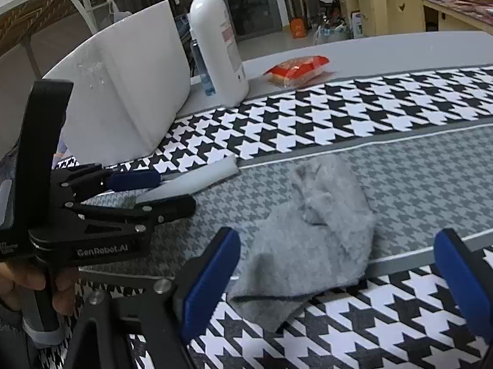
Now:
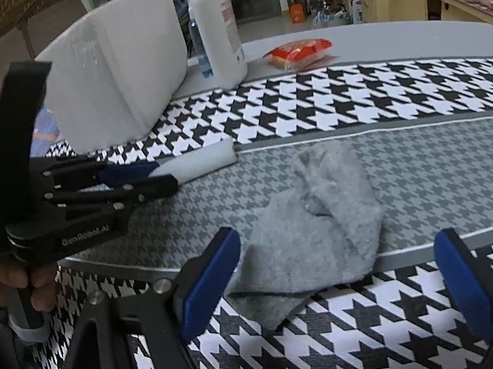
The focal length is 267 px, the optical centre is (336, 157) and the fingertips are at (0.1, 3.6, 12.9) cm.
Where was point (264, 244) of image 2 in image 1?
[264, 252]
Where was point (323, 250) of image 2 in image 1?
[319, 256]
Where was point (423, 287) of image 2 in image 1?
[416, 291]
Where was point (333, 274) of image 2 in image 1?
[329, 278]
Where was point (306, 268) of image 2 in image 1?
[303, 273]
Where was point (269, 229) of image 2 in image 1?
[269, 238]
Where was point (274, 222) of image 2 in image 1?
[274, 231]
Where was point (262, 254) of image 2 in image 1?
[262, 261]
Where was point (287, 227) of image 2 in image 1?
[286, 236]
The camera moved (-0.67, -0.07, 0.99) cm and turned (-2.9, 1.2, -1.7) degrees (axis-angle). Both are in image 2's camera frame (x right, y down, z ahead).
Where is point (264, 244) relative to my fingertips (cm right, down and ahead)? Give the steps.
In image 1: (264, 252)
Lens distortion: small
With the camera's turn undone = (264, 252) rotated by (2.9, -1.2, 1.7) degrees = (257, 235)
Disparity in y = 235 − 244 = -9 px, too small to triangulate
Estimated depth ≈ 12.5 cm
Right of the camera ≈ -3.6 cm
Down from the camera ≈ 4.3 cm
Offset = (right, down, depth) − fingertips = (-3.6, 4.3, 12.5) − (0.1, 3.6, 12.9) = (-3.7, 0.7, -0.4) cm
Between the fingers? maybe
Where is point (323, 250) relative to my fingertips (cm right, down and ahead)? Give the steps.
In image 1: (319, 256)
Lens distortion: small
With the camera's turn undone = (319, 256) rotated by (2.9, -1.2, 1.7) degrees = (311, 240)
Disparity in x = 311 − 323 = -12 px
Pixels from centre = 311 − 336 = -25 px
Depth = (focal length × move right − pixels from centre × move ahead) ÷ disparity = (267 × (-0.67) − (-25) × 0.99) ÷ (-12) = (-178.89 − (-24.75)) ÷ (-12) = -154.14 ÷ (-12) = 12.8 cm
Right of the camera ≈ -0.7 cm
Down from the camera ≈ 4.6 cm
Offset = (right, down, depth) − fingertips = (-0.7, 4.6, 12.8) − (0.1, 3.6, 12.9) = (-0.8, 1.0, -0.1) cm
Between the fingers? yes
